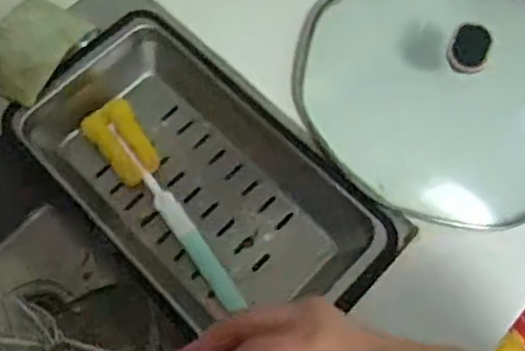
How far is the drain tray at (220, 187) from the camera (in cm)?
70.9
